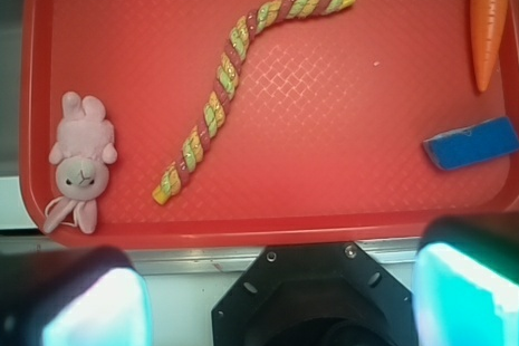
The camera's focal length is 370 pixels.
Question: Is the tray @ (393, 90) closer to the image's right edge than to its left edge?
A) no
B) yes
Answer: B

Question: If x runs from the photo's left edge rightward, is the pink plush bunny's x minus the toy carrot's x positive?
A) no
B) yes
Answer: A

Question: Nudge the blue sponge a little leftward in the picture: are the pink plush bunny and the blue sponge then closer together or further apart?
A) closer together
B) further apart
Answer: A

Question: If the photo is rotated 90 degrees clockwise, which ends up farther left: the toy carrot or the pink plush bunny?
A) the pink plush bunny
B) the toy carrot
Answer: A

Question: Sliding a ruler held flat across the picture from its bottom edge upward, which of the toy carrot or the blue sponge does the ruler reach first?
A) the blue sponge
B) the toy carrot
Answer: A

